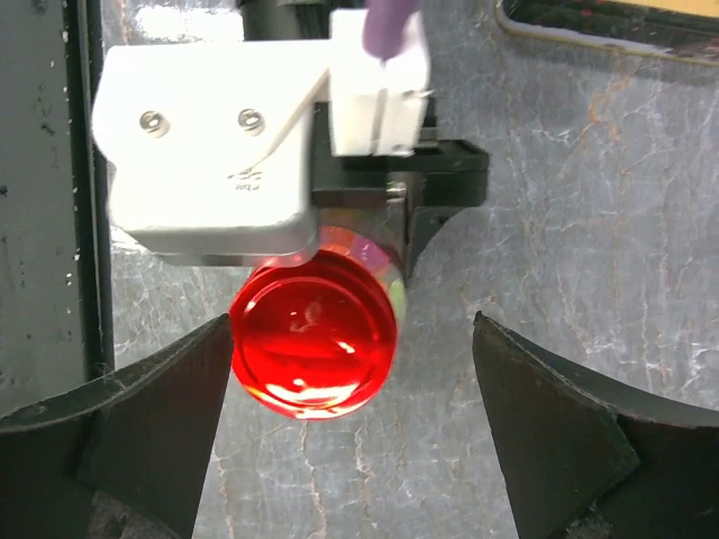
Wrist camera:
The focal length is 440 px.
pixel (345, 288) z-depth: 0.153 m
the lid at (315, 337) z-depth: 0.158 m
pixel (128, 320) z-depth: 0.299 m
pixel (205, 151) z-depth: 0.087 m
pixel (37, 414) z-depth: 0.075 m
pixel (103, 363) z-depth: 0.312 m
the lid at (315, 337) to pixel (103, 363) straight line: 0.231 m
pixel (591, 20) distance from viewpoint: 0.217 m
